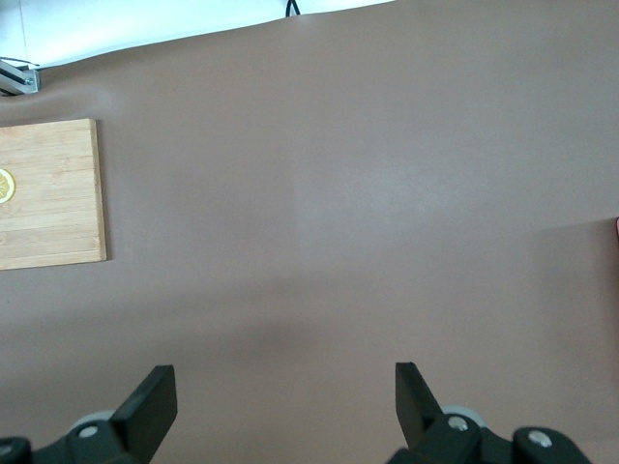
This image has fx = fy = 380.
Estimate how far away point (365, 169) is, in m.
0.601
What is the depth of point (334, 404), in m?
0.603
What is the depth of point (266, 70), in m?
0.612
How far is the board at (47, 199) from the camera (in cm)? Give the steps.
Actual size ≈ 23.6 cm
Opposite edges: (41, 123), (53, 264)
Apparent size = √((53 − 41)² + (264 − 123)²) = 142 px
Depth = focal length × actual size / apparent size = 380 × 23.6 / 142 = 63.2 cm
